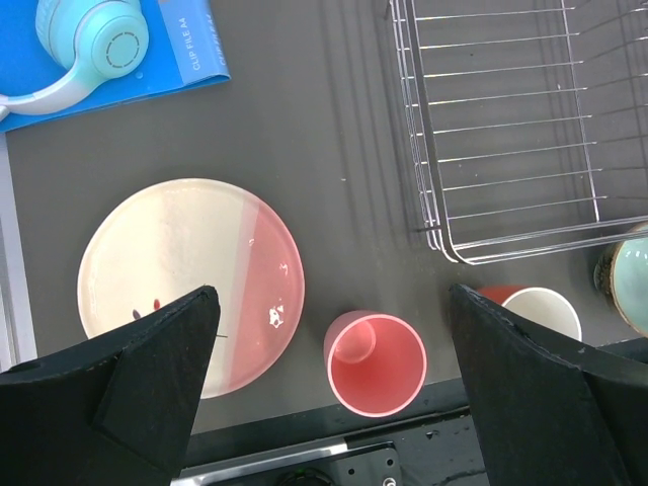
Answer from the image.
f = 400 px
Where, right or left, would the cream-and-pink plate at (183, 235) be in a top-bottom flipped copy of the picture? Left
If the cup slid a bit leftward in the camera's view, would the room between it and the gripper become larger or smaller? Smaller
